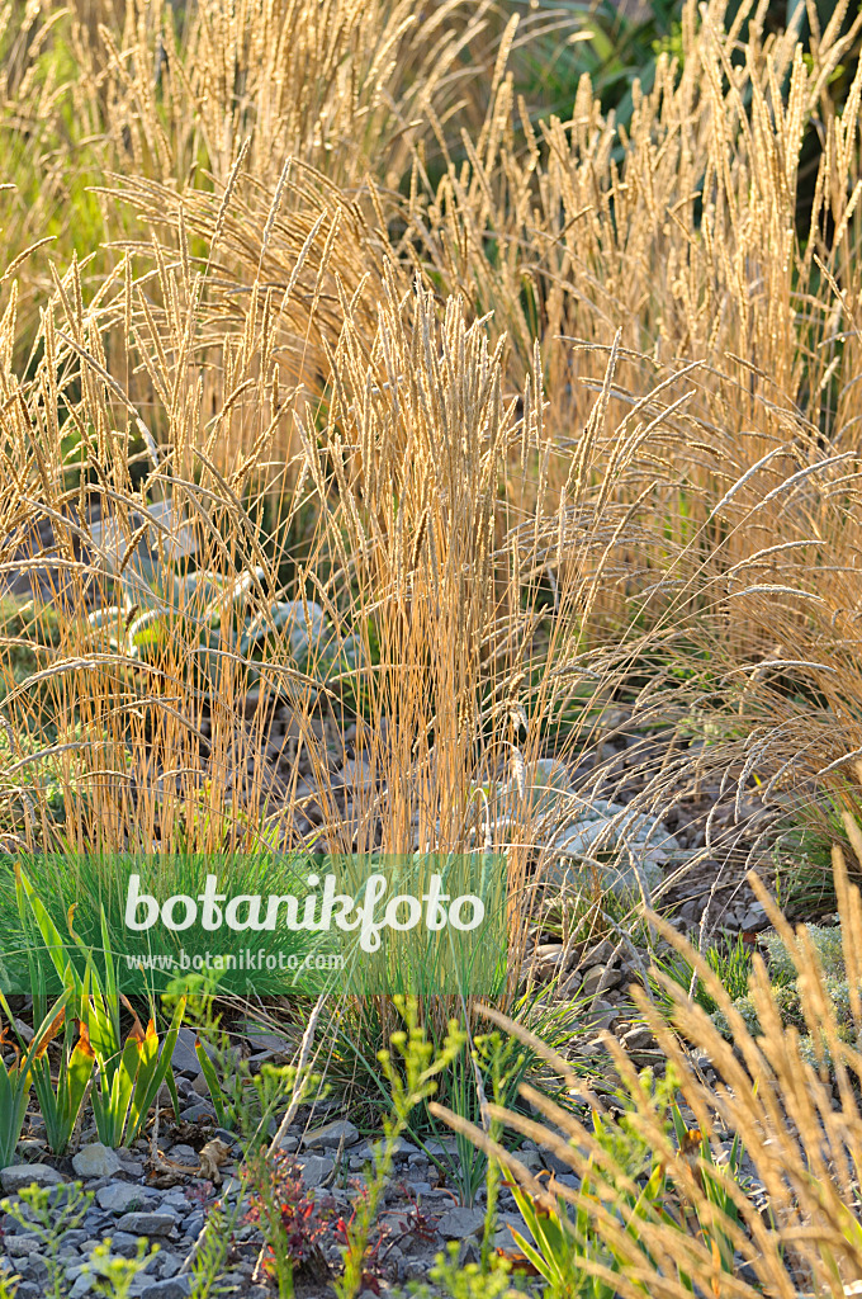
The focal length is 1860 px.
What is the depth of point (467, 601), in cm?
223.1
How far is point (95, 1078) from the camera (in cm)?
219.1
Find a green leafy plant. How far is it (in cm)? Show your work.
Position in the image: (103, 1029)
Edge pixels: (19, 870), (142, 1125)
Size in the image = sqrt((142 - 19)^2 + (1125 - 870)^2) = 283 px
Real size: about 33.0 cm
Depth = focal length * real size / size in the image = 1860 * 33.0 / 283 = 216.9 cm
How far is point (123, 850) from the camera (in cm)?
244.9
